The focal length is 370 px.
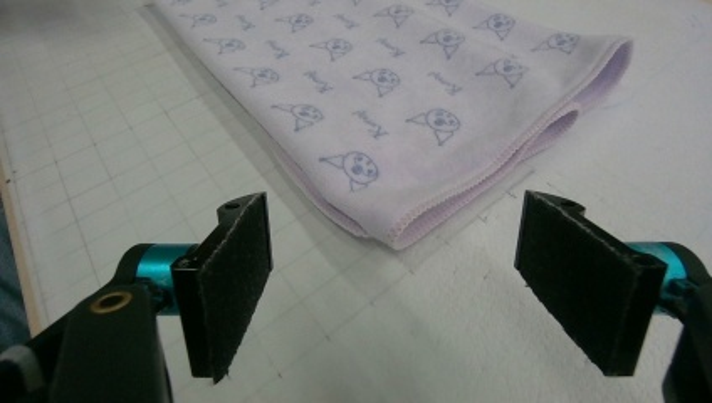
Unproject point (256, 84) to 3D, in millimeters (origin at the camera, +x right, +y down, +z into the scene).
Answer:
(-70, -82, 257)

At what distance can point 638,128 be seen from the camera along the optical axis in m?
0.218

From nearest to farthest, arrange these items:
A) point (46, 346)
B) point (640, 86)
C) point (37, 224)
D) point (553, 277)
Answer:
point (46, 346) → point (553, 277) → point (37, 224) → point (640, 86)

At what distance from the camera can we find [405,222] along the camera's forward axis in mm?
158

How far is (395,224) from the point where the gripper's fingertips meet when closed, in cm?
4.6

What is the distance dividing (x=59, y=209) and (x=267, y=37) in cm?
19.6

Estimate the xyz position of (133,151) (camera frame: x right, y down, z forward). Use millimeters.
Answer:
(-141, -31, 230)

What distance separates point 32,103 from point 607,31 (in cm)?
44.0

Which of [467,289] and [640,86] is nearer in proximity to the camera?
[467,289]

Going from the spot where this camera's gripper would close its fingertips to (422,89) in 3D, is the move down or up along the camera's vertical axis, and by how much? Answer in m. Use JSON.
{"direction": "up", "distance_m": 0.083}

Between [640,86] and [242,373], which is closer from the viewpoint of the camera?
[242,373]

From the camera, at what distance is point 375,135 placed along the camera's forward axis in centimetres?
22.2

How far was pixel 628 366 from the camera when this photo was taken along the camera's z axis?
7.1cm

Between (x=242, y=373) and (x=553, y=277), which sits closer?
(x=553, y=277)

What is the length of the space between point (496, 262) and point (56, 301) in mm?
208

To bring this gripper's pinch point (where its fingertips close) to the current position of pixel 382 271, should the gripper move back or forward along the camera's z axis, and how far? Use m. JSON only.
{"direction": "forward", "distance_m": 0.059}

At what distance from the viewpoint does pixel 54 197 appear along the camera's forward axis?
0.691 feet

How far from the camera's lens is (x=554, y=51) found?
9.63 inches

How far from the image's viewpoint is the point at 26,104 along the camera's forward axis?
0.268 meters

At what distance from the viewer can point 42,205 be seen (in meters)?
0.208

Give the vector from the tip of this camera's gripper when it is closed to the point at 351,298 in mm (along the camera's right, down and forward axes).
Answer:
(-10, 37, 51)

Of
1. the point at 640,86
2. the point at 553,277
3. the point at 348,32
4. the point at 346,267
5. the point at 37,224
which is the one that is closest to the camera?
the point at 553,277

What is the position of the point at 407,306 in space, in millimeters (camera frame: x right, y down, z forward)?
(23, 46, 160)

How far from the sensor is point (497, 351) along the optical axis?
146 mm

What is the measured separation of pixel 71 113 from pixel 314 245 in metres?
0.216

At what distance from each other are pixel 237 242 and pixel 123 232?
147 mm

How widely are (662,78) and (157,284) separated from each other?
0.317m
